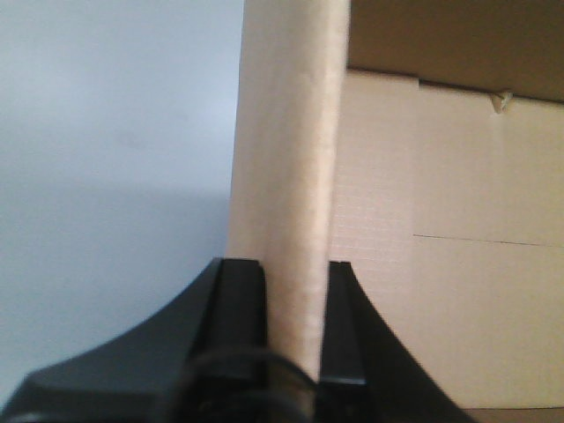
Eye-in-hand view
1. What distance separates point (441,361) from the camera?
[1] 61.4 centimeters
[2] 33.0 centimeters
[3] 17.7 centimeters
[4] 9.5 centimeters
[2]
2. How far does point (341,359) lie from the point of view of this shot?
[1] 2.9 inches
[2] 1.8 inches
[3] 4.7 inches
[1]
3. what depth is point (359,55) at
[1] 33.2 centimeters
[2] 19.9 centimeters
[1]
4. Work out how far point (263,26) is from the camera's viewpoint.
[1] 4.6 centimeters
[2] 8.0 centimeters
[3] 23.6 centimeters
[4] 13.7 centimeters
[4]
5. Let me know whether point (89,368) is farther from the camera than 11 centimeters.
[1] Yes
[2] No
[2]
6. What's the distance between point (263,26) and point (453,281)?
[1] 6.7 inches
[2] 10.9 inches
[2]
